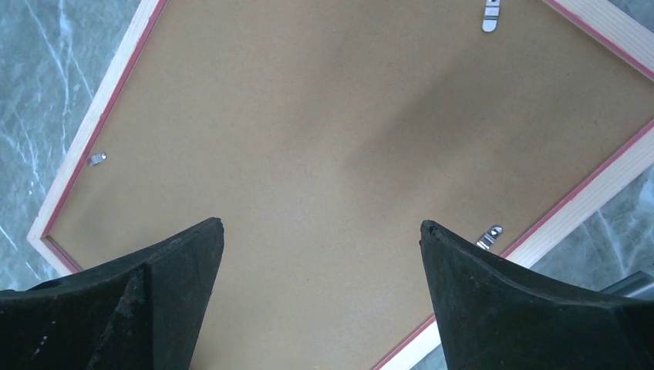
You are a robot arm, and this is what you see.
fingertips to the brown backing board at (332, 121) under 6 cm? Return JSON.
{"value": false}
